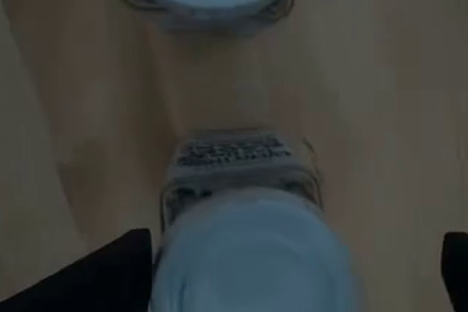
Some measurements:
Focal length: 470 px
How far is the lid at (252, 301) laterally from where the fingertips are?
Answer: Left by 12 mm.
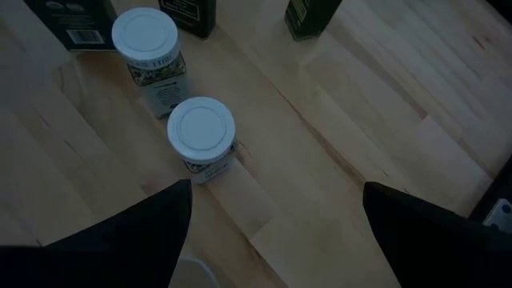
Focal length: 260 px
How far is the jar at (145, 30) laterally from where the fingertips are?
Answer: Left by 91 mm.
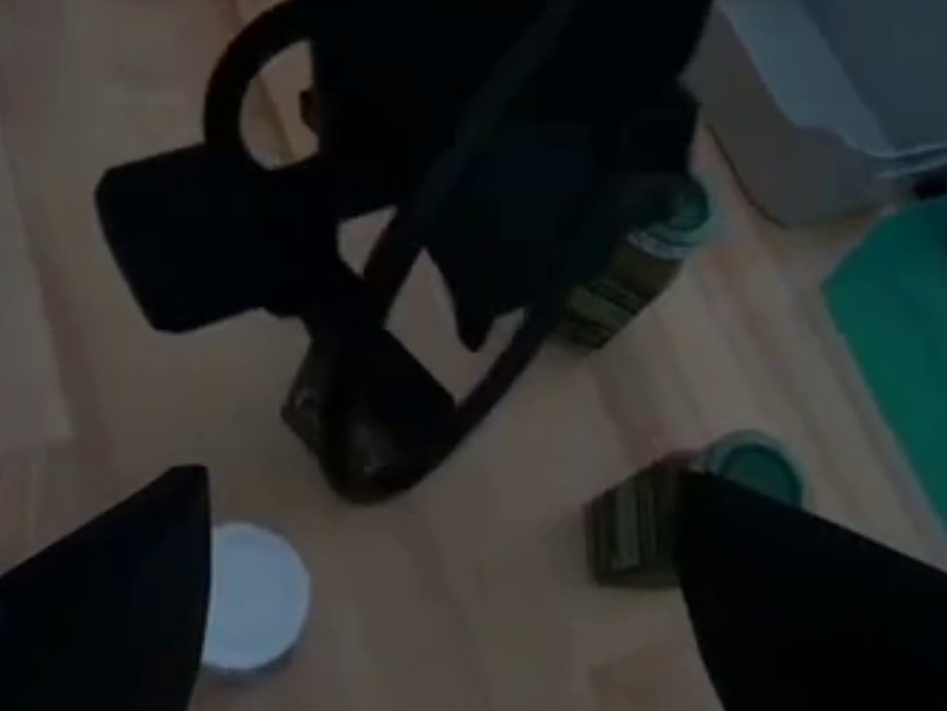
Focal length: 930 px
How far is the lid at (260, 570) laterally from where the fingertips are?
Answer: Left by 46 mm.
